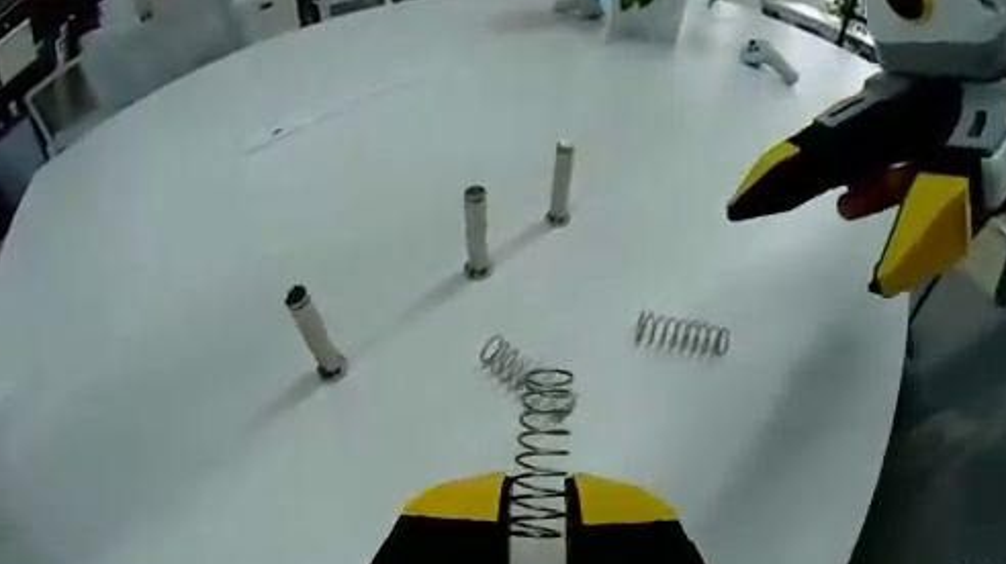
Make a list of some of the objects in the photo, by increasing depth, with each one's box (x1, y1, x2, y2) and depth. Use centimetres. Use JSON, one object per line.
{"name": "silver metal cylinder", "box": [286, 284, 348, 380], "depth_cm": 19.2}
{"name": "silver metal cylinder", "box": [464, 186, 491, 280], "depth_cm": 21.6}
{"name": "silver metal cylinder", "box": [546, 141, 575, 227], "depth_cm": 29.1}

